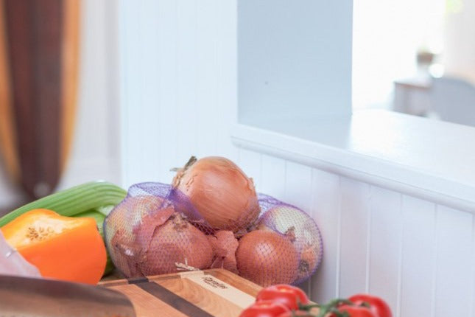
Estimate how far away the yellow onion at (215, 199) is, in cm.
148.5
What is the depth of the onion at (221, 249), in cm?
149.0
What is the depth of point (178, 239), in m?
1.49
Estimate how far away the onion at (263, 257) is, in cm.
147.8
